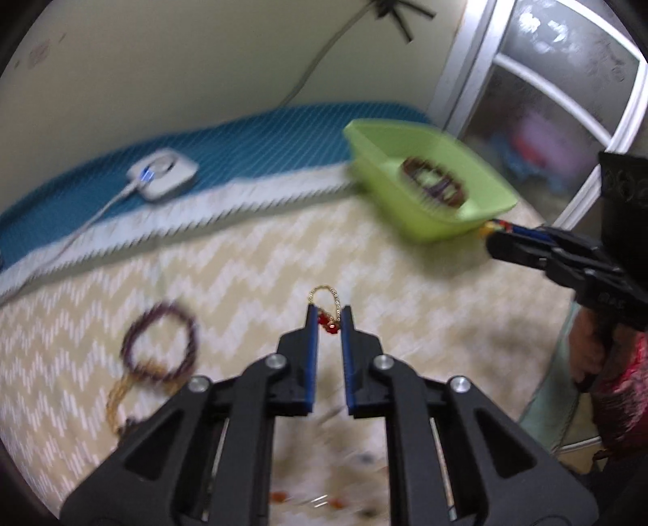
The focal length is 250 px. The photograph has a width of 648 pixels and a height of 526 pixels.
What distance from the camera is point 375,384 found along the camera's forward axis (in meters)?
0.07

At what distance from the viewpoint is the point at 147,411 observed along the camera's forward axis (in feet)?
0.32

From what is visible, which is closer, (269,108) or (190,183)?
(190,183)

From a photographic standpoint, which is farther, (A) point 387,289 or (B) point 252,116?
(B) point 252,116

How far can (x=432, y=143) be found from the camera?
30.5 cm

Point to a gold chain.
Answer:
(117, 396)

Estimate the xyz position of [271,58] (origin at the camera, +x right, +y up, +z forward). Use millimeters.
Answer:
(-76, 271, 257)

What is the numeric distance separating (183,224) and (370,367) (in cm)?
18.5

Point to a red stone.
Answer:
[331,327]

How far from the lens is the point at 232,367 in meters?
0.13

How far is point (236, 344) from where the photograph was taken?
13.8 cm

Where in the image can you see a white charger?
(165,178)

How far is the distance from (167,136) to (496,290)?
428 mm

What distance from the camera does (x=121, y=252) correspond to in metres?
0.15

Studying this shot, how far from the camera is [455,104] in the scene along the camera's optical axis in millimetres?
475

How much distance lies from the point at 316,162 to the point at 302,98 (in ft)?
0.51

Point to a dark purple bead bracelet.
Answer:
(161,343)

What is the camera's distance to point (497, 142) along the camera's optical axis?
18.06 inches

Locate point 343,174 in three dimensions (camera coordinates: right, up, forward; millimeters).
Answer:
(19, 90, 267)

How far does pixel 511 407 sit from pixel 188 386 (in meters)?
0.22

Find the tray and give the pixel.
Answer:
(409, 210)
